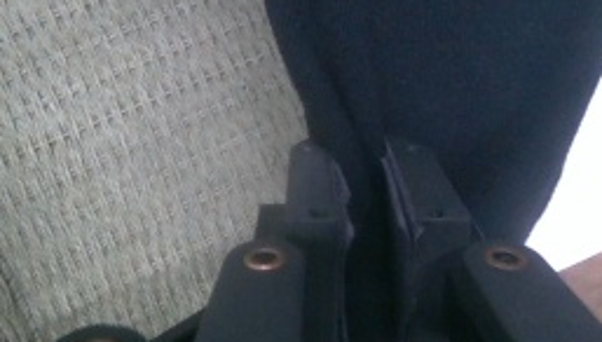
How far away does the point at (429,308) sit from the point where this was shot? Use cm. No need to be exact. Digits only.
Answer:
8
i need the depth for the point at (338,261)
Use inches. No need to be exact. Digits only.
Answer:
3
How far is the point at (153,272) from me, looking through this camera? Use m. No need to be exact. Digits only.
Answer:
0.35
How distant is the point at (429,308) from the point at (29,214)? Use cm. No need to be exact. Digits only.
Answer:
33
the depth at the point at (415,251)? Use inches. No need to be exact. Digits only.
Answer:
3
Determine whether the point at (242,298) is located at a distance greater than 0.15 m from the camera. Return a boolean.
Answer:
False
